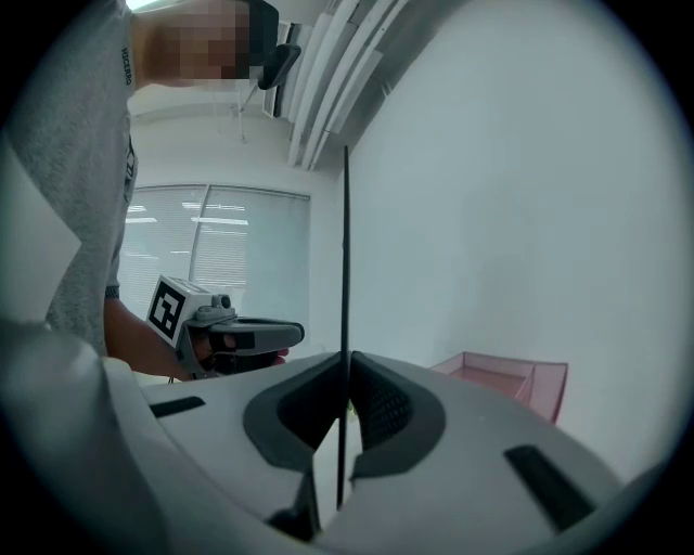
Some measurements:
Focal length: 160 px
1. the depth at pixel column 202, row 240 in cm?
119.5 centimeters
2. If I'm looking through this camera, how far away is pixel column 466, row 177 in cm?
42.3 centimeters
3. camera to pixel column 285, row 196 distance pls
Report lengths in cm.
154.6 centimeters
